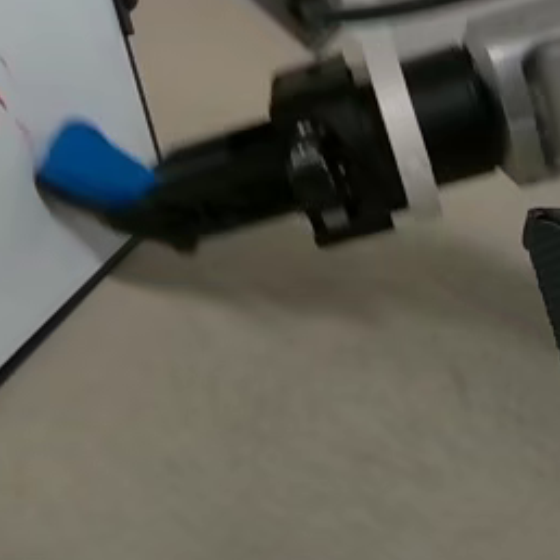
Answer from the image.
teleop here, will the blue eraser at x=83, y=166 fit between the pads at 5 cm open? Yes
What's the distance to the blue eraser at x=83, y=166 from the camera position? It's about 12.4 in away.
